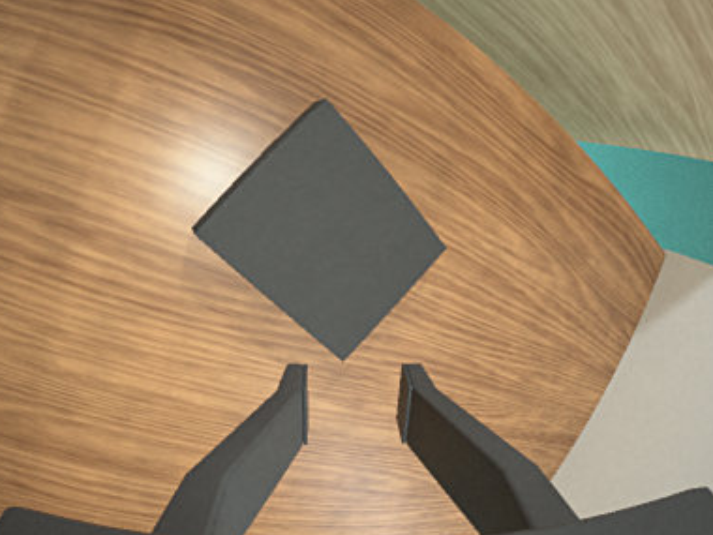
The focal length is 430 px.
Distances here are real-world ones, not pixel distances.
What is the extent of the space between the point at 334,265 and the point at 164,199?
16.3cm

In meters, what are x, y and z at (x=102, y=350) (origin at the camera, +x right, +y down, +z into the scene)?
(-0.235, 0.074, 0.345)

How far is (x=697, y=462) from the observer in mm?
549

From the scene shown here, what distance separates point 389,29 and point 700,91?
23.40 inches

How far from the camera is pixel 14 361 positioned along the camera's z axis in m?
0.31

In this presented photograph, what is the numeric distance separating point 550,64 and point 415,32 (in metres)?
0.54

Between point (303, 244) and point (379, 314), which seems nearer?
point (303, 244)

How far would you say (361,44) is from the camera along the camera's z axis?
376 millimetres

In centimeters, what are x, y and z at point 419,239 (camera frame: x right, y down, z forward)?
(6.2, -2.8, 42.4)

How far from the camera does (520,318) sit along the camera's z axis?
0.57m

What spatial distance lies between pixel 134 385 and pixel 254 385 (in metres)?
0.12

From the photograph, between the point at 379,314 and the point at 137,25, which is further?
the point at 379,314

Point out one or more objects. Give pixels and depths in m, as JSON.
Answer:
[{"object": "box", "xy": [323, 229], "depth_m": 0.378}]

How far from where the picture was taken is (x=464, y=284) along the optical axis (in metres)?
0.51

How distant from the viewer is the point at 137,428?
1.241 feet

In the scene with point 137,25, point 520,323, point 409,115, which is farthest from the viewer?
point 520,323

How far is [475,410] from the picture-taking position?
586 millimetres

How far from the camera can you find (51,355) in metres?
0.32
